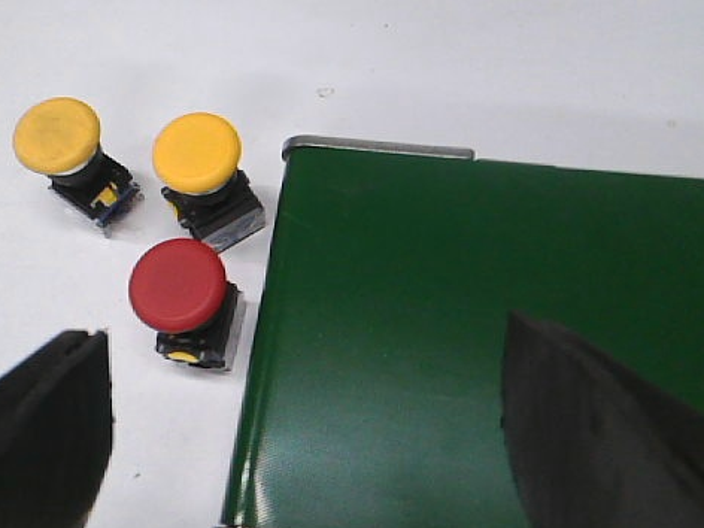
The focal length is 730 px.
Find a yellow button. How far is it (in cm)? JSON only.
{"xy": [199, 148], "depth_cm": 30.9}
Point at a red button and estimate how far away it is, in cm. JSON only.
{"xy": [178, 281], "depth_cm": 28.4}
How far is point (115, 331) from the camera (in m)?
0.36
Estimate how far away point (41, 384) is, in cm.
9.2
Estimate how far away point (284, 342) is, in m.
0.28
